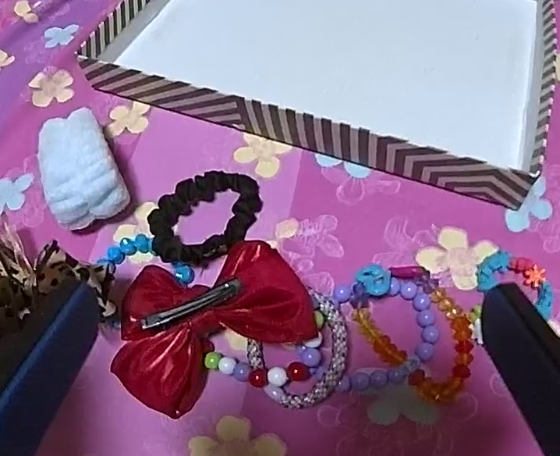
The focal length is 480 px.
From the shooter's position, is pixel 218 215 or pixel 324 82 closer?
pixel 218 215

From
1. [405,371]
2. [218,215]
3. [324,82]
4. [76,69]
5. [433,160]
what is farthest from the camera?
[76,69]

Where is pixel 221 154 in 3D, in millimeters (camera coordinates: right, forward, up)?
(-39, 307, 48)

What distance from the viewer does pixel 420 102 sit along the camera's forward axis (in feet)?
1.006

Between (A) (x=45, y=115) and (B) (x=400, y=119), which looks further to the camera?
(A) (x=45, y=115)

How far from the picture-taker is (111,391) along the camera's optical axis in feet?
0.791

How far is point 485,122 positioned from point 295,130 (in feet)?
0.424

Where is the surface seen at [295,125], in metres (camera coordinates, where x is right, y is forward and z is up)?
(0.009, 0.278, 0.060)

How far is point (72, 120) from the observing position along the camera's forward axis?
28.8 cm

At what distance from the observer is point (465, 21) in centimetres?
33.9

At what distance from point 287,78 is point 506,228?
18.3 cm

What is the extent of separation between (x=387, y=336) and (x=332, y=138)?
4.64 inches

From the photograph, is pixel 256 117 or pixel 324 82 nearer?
pixel 256 117

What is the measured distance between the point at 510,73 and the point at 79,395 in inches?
13.99

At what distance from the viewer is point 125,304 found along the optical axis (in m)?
0.245

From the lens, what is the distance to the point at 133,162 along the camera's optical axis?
1.029 feet

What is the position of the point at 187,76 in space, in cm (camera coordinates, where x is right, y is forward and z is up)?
(-7.1, 34.4, 11.4)

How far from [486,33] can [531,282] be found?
0.208m

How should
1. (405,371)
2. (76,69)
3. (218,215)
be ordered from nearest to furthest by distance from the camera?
(405,371)
(218,215)
(76,69)

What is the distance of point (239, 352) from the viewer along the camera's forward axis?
0.805ft

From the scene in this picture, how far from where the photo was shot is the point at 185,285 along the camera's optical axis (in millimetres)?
251

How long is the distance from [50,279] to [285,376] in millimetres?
126

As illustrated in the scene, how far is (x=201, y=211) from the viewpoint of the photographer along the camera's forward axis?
0.948 ft
